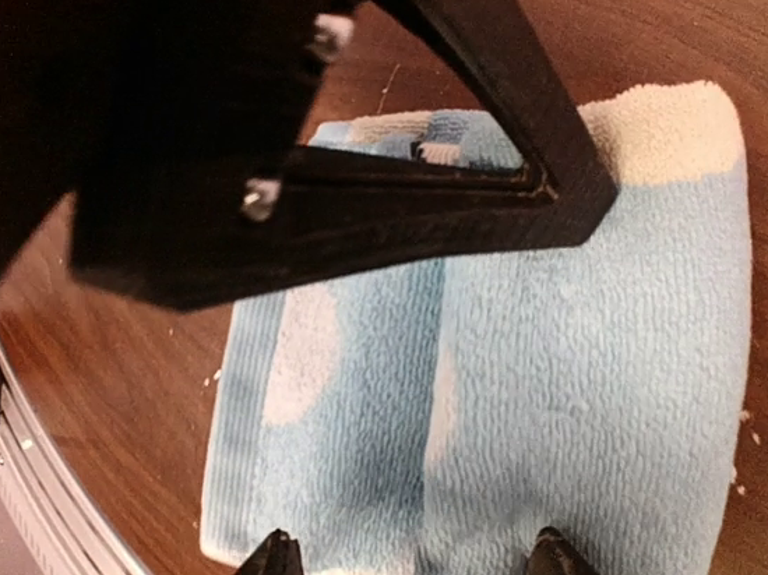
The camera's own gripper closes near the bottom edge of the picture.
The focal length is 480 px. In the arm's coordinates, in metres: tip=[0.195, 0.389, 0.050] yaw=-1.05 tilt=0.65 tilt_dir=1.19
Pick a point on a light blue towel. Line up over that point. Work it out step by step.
Light blue towel: pixel (418, 415)
Going straight down, the gripper lands at: (431, 538)
Error right in the image: about -0.006 m
Error up in the image: about 0.029 m
Image right, in the arm's axes = (cos(yaw), sin(yaw)) = (cos(-1.05), sin(-1.05)) = (0.498, -0.867)
Image up, in the arm's axes = (-sin(yaw), cos(yaw)) = (0.867, 0.498)
Move = error right * image right + error up * image up = -0.006 * (0.498, -0.867) + 0.029 * (0.867, 0.498) = (0.022, 0.020) m
Goal = tip + move = (0.195, 0.389) + (0.022, 0.020) = (0.217, 0.409) m
Distance to move = sqrt(0.022^2 + 0.020^2) = 0.030 m
Lined up before the move (within 0.02 m)? 0.030 >= 0.02, so no
